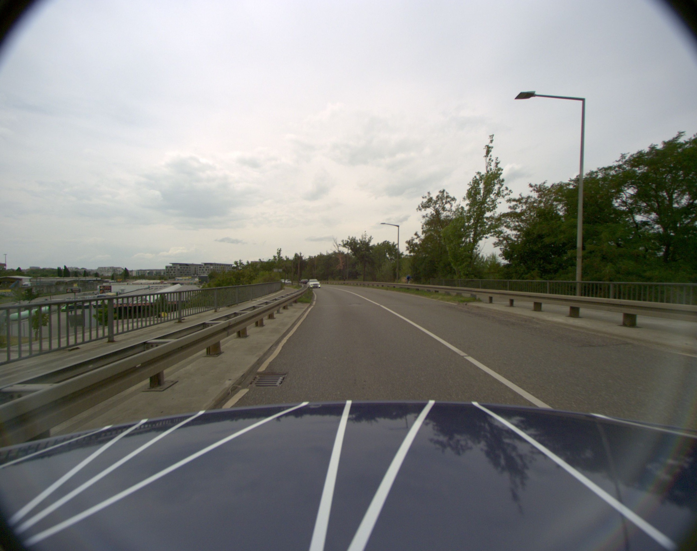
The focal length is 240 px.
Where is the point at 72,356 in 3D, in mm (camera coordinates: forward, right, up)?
(4833, -5475, -1544)

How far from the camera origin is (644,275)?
27.9 ft

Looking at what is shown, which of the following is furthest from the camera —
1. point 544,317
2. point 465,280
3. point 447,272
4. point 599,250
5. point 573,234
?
point 447,272

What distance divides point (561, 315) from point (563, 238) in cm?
595

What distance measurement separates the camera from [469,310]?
1006 cm

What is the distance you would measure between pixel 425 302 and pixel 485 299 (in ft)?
9.80

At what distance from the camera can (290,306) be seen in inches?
485

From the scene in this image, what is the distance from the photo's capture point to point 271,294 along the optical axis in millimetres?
21418

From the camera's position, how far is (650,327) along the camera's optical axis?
598 cm

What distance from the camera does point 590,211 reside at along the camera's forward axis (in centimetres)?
1499

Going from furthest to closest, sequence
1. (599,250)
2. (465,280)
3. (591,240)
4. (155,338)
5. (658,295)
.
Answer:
1. (465,280)
2. (591,240)
3. (599,250)
4. (658,295)
5. (155,338)

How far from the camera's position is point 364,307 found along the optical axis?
39.5 feet

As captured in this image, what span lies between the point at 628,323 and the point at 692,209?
11525 mm

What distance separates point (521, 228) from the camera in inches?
743

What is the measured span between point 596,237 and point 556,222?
8.79 feet

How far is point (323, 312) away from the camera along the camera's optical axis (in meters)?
11.7

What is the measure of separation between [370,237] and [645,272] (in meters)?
30.7

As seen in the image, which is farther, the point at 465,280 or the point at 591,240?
the point at 465,280

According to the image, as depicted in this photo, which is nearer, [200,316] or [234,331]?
[234,331]

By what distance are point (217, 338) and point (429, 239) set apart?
2253 cm

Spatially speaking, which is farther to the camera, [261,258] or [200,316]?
[261,258]

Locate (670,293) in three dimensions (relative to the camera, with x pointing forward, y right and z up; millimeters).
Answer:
(7808, 10221, -495)

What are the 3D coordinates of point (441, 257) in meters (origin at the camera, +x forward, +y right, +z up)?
(27.44, 10.32, 2.30)
